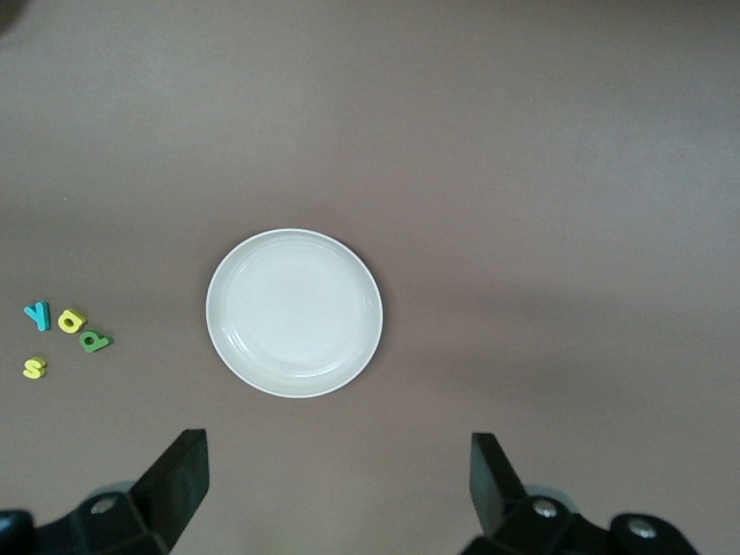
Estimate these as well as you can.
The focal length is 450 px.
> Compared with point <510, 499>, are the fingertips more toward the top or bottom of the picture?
The fingertips are nearer the top of the picture than point <510, 499>.
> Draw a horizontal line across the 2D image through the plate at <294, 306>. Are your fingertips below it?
Yes.
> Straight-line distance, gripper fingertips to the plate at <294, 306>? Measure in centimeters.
From the end effector fingertips to the plate at <294, 306> it is 36.7 centimeters.
